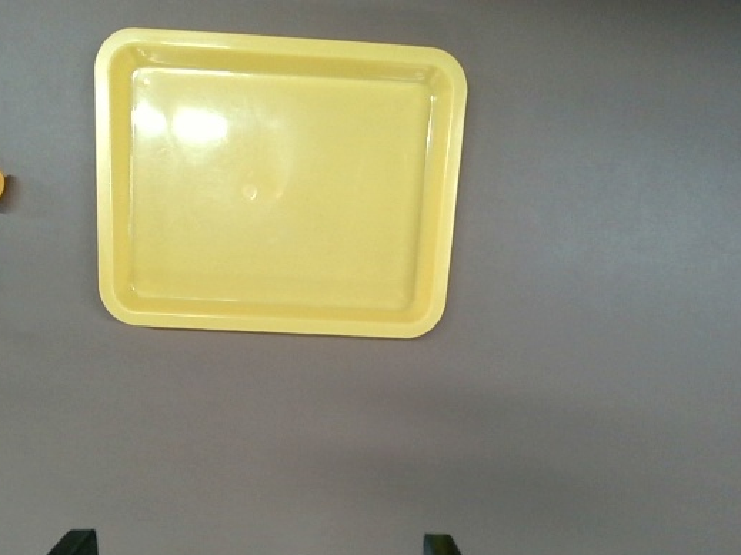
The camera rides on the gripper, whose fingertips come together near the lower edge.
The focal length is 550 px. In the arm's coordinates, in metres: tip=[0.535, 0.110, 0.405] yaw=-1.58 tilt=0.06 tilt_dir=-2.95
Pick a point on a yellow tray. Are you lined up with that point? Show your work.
Yellow tray: at (281, 183)
Spot straight below the gripper: (282, 334)
Offset right in the image ≈ 0.003 m
Offset up in the image ≈ 0.147 m
Image right, in the arm's axes = (cos(yaw), sin(yaw)) = (cos(-1.58), sin(-1.58)) = (-0.009, -1.000)
Image up, in the arm's axes = (-sin(yaw), cos(yaw)) = (1.000, -0.009)
Move = offset right * image right + offset up * image up = 0.003 * (-0.009, -1.000) + 0.147 * (1.000, -0.009) = (0.147, -0.004) m
Goal = tip + move = (0.535, 0.110) + (0.147, -0.004) = (0.682, 0.106) m
Length of the move = sqrt(0.147^2 + (-0.004)^2) = 0.147 m
Lined up (within 0.02 m)? 0.147 >= 0.02, so no
